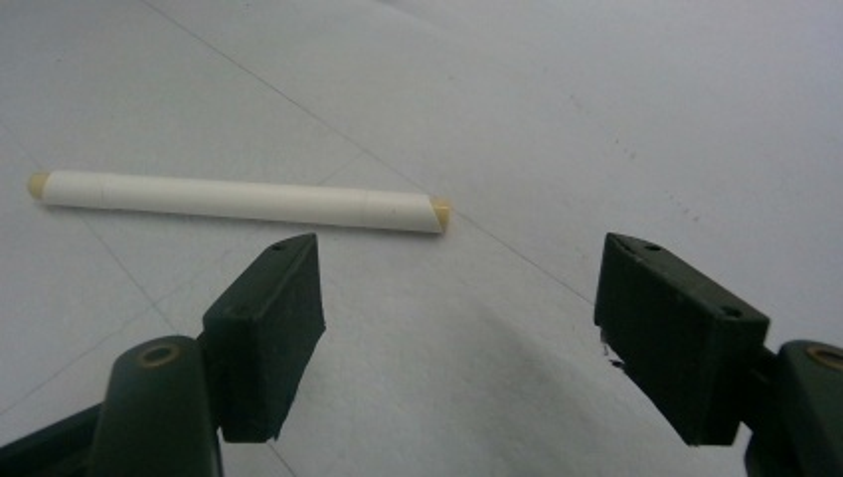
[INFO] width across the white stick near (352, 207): 1.2 cm
